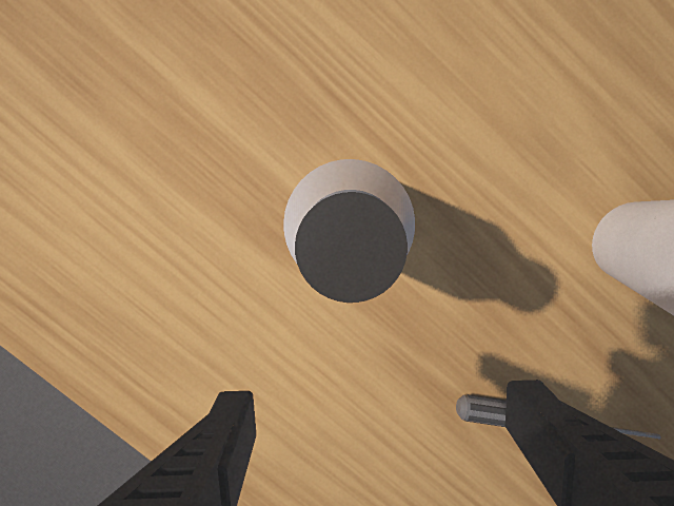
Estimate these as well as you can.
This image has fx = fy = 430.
**Question:** Any idea how far the screwdriver at (x=496, y=413) is from point (x=516, y=261)?
**Answer:** Looks like 9.5 centimetres.

**Question:** What's the as-the-crow-flies distance from point (x=607, y=209) to the bottle at (x=350, y=229)?
**Answer:** Somewhere around 21.6 centimetres.

**Question:** Which one is more distant from the lens: the bottle at (x=350, y=229) or point (x=193, y=289)?
**Answer:** Farther: point (x=193, y=289)

**Question:** What distance is the screwdriver at (x=496, y=413) from the camera at?
**Answer:** Roughly 27.0 centimetres.

**Question:** Distance of point (x=198, y=316) from the lens?
**Answer:** It's roughly 27.7 centimetres from the lens.

